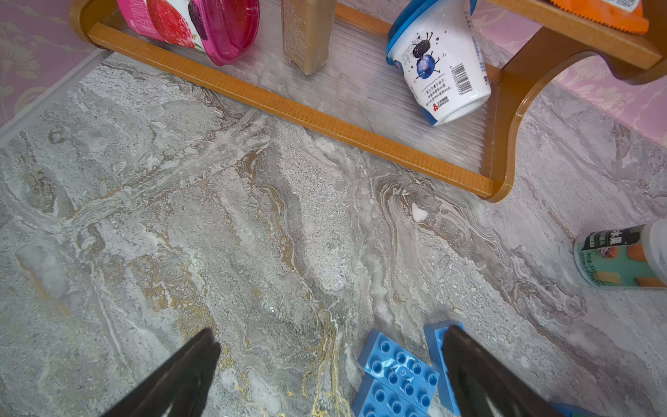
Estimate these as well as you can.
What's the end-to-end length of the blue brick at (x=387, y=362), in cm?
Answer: 6.8 cm
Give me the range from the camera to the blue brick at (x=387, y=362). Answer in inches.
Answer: 7.9 in
